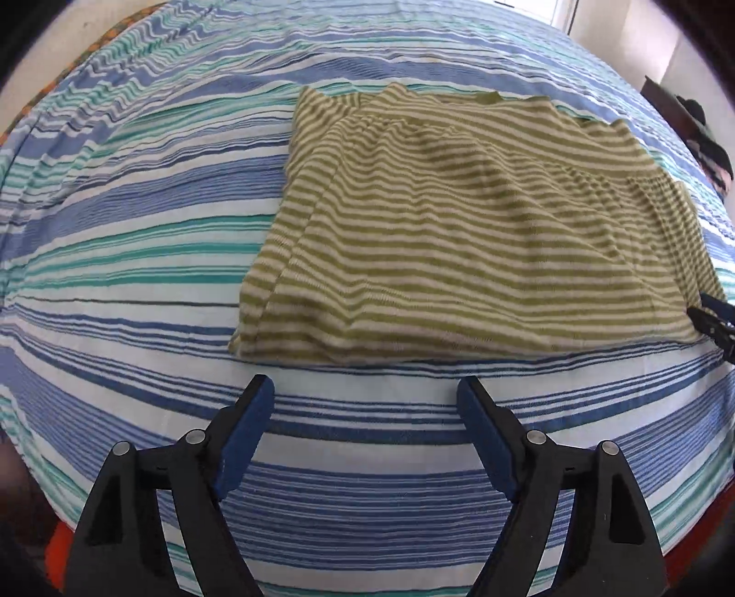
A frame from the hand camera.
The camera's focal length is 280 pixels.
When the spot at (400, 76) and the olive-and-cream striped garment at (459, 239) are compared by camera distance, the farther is the spot at (400, 76).
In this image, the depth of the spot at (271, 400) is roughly 10.6 cm.
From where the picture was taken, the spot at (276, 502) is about 9.5 cm away.
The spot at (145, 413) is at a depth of 10.8 cm.
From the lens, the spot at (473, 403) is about 9.3 cm away.
